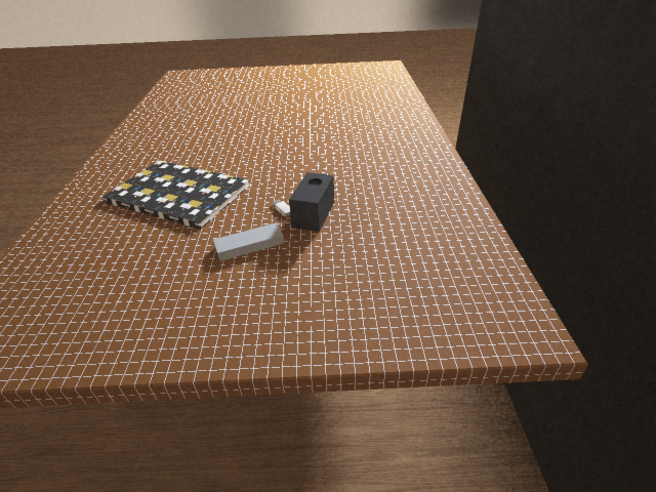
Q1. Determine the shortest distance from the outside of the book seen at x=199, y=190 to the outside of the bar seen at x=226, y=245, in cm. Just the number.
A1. 5.6

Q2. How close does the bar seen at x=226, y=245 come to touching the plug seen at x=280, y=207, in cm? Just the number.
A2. 3.5

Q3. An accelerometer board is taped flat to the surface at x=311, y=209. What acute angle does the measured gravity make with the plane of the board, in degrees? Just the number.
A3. 0

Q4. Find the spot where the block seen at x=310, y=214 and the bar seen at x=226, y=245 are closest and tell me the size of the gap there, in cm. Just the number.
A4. 2.2

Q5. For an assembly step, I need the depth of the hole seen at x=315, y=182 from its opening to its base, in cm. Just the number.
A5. 0.5

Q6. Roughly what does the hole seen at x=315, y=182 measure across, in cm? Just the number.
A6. 2.2

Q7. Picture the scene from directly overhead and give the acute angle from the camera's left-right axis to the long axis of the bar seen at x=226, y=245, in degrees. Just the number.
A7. 23

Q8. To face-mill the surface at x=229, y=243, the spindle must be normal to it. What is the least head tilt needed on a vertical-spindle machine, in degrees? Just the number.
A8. 1

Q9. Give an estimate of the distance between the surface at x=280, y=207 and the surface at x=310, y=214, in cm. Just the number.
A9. 7.5

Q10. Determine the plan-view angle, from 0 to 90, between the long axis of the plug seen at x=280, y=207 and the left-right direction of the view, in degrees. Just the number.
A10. 56

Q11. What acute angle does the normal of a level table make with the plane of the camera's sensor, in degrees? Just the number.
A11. 39

